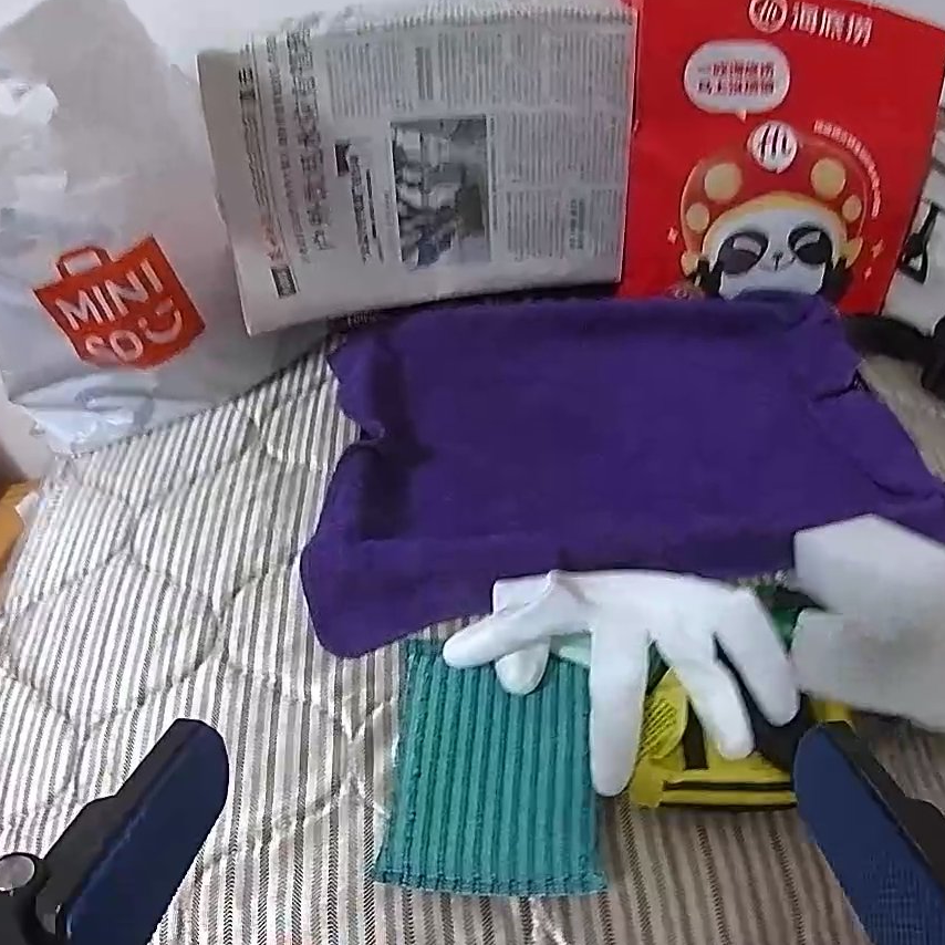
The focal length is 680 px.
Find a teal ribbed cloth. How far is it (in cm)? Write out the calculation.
Position in the image: (492, 776)
Edges: (393, 761), (592, 787)
Size in the image = sqrt((592 - 393)^2 + (787 - 761)^2) = 201 px
True size: about 8.4 cm
Depth = focal length * true size / size in the image = 680 * 8.4 / 201 = 28.4 cm
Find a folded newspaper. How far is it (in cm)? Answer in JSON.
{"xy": [415, 152], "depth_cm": 37.9}
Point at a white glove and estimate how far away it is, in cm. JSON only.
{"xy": [623, 642], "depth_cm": 28.1}
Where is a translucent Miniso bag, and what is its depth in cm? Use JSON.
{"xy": [82, 228], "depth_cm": 27.9}
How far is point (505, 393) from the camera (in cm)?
44.1
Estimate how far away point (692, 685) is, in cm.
27.7
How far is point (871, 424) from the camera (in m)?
0.39
